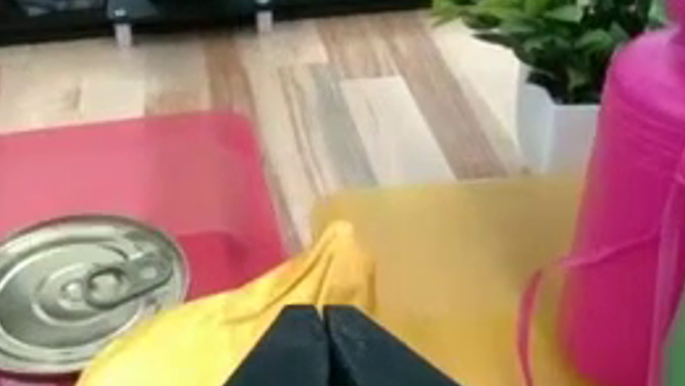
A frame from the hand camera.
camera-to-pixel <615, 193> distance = 32 centimeters.
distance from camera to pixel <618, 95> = 31 centimeters.
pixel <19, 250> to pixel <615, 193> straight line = 22 centimeters.
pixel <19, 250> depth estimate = 31 centimeters.
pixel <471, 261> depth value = 39 centimeters.
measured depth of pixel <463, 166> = 50 centimeters.
